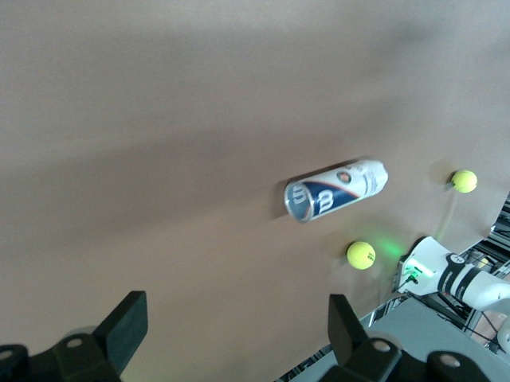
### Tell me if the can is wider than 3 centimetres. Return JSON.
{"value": true}

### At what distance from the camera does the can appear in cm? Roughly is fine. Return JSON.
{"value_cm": 56}

